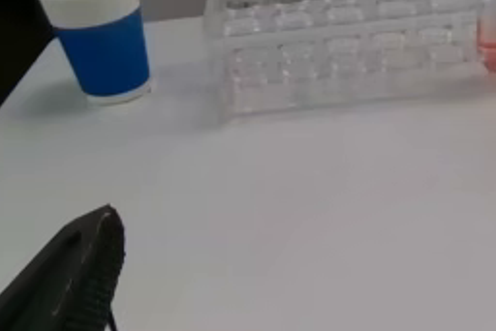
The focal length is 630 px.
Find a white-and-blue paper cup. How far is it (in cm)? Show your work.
Pixel: (92, 10)
Edge pixels: (61, 41), (141, 30)
Apparent span = √((141 - 61)² + (41 - 30)²) = 81 px
Physical span ≈ 6.2 cm
Distance from the camera = focal length × physical span / apparent span = 630 × 6.2 / 81 = 48.2 cm
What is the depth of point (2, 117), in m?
0.524
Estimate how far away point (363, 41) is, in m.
0.452
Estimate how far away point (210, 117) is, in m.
0.485
